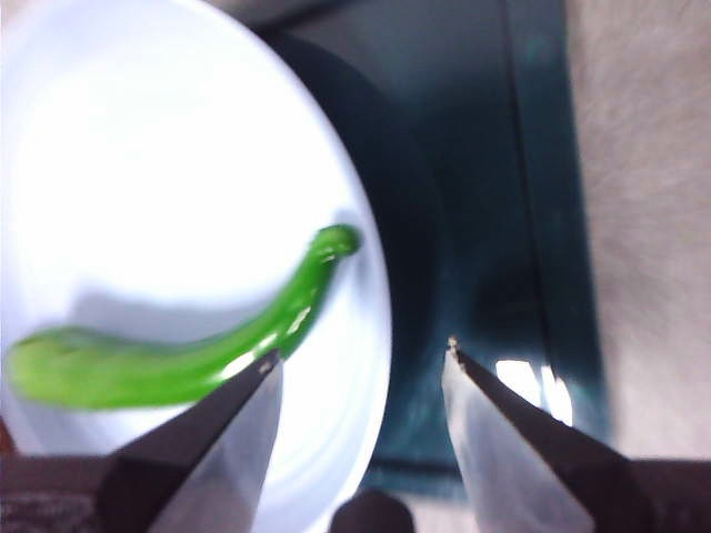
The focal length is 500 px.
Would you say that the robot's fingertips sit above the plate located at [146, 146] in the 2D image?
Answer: No.
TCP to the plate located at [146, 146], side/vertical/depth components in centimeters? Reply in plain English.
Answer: To get to the plate located at [146, 146]: 8.2 cm to the left, 4.6 cm up and 7.7 cm forward.
